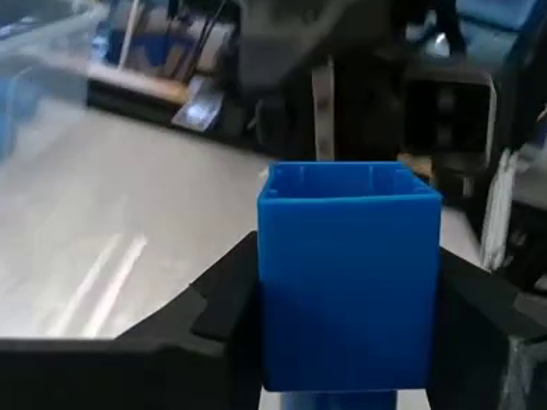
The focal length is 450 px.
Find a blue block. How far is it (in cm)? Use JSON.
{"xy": [349, 221], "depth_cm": 7.9}
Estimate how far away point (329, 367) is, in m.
0.085
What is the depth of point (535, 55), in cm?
53.6
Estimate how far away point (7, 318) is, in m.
0.332
